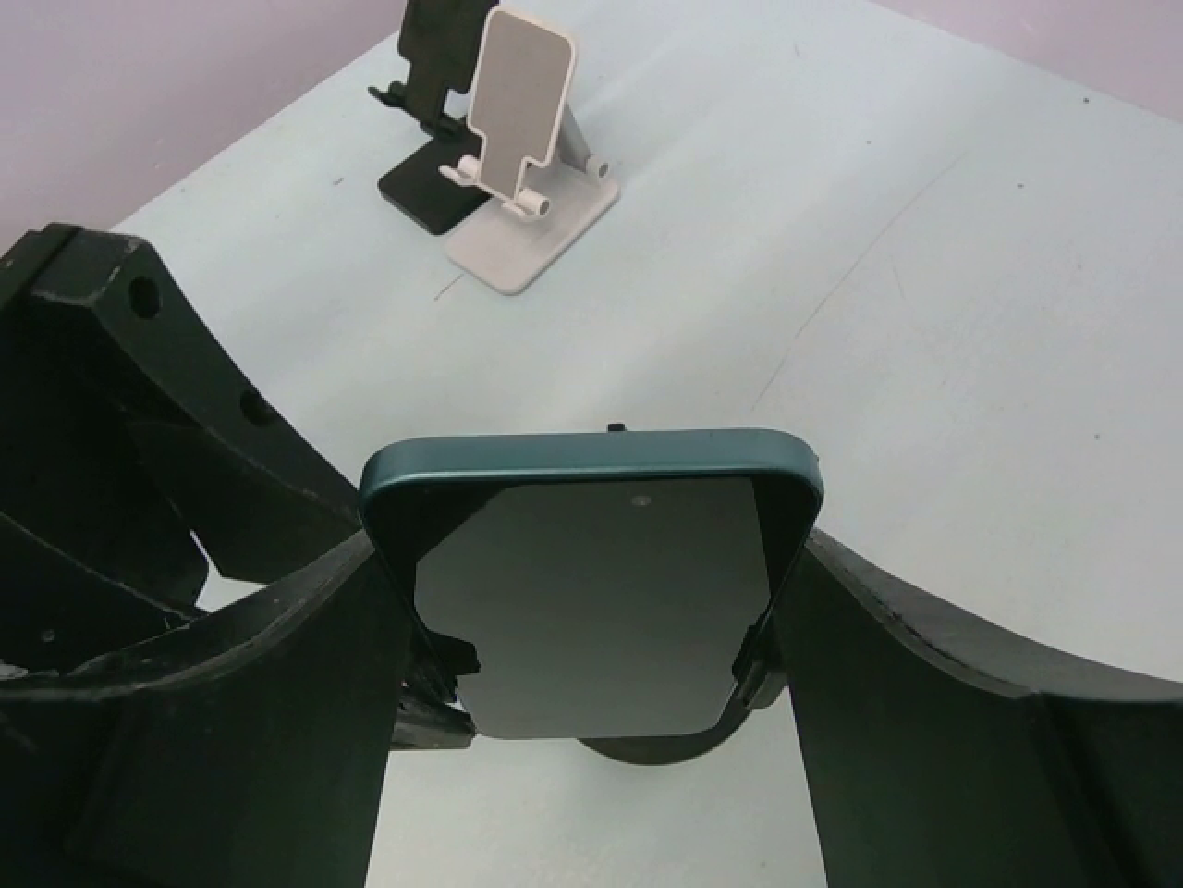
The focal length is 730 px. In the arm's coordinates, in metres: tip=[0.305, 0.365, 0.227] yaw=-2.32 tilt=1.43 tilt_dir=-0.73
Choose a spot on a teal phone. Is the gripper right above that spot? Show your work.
Teal phone: at (592, 574)
Where the gripper would land: (660, 721)
Error right in the image ≈ 0.002 m
Error up in the image ≈ -0.016 m (as if seen from straight overhead; perspective puts the point's pixel above the landing spot)
Image right, in the arm's axes = (cos(yaw), sin(yaw)) = (cos(-2.32), sin(-2.32)) = (-0.681, -0.732)
Image up, in the arm's axes = (-sin(yaw), cos(yaw)) = (0.732, -0.681)
Move = error right × image right + error up × image up = 0.002 × (-0.681, -0.732) + (-0.016) × (0.732, -0.681) = (-0.013, 0.009) m
Goal = tip + move = (0.305, 0.365) + (-0.013, 0.009) = (0.292, 0.374) m
Length of the move = √((-0.013)² + 0.009²) = 0.016 m
Lined up (within 0.02 m)? 0.016 < 0.02, so yes
